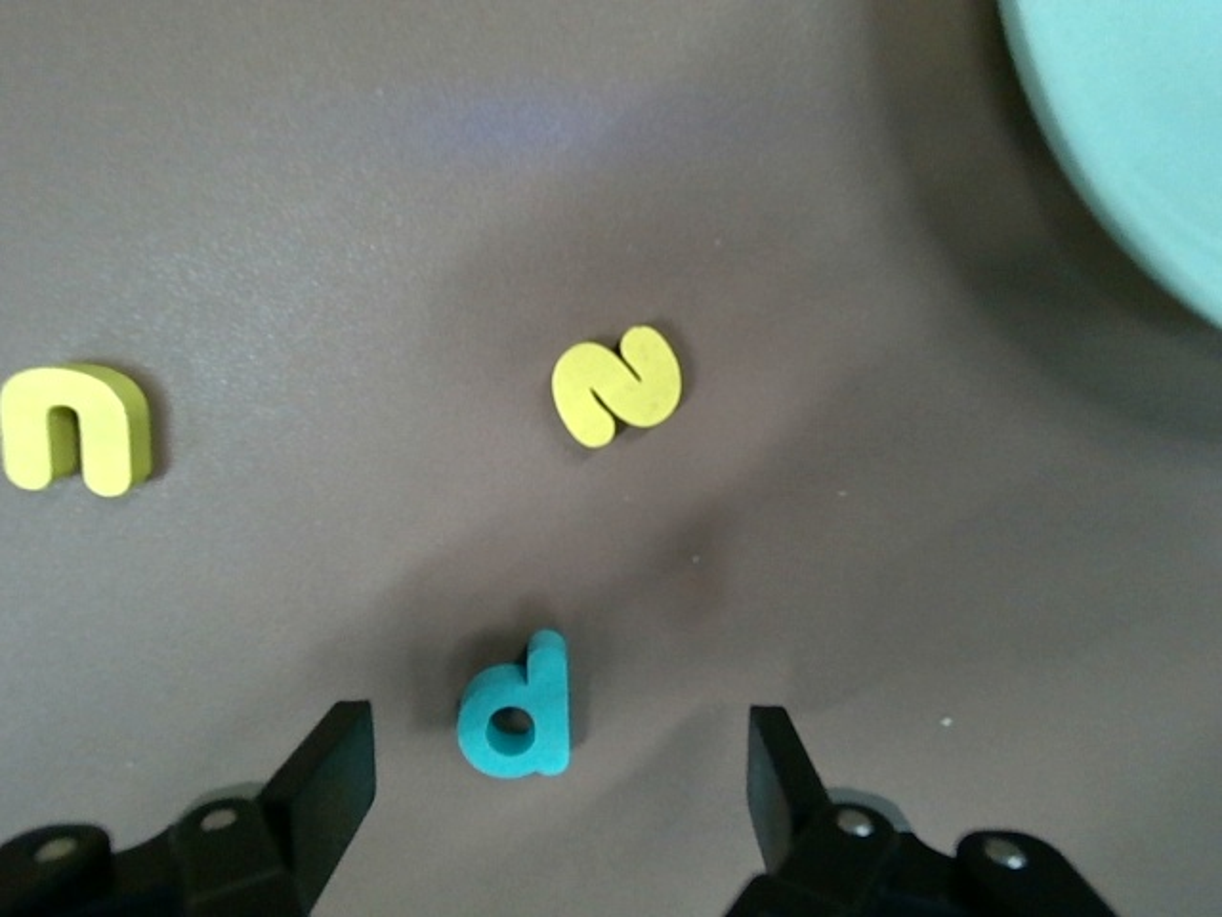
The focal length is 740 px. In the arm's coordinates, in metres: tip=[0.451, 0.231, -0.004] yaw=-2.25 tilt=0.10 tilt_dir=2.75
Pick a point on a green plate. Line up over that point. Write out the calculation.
Green plate: at (1146, 134)
Where the gripper would land: (567, 730)
Gap right in the picture ≈ 0.110 m
Gap up in the picture ≈ 0.123 m
Picture right, in the arm's axes = (cos(yaw), sin(yaw)) = (cos(-2.25), sin(-2.25)) = (-0.628, -0.778)
Picture up, in the arm's axes = (-sin(yaw), cos(yaw)) = (0.778, -0.628)
Move = gap right × picture right + gap up × picture up = 0.110 × (-0.628, -0.778) + 0.123 × (0.778, -0.628) = (0.027, -0.163) m
Goal = tip + move = (0.451, 0.231) + (0.027, -0.163) = (0.478, 0.068) m
Distance to move = √(0.027² + (-0.163)²) = 0.165 m
Lined up before the move (within 0.02 m)? 0.165 ≥ 0.02, so no
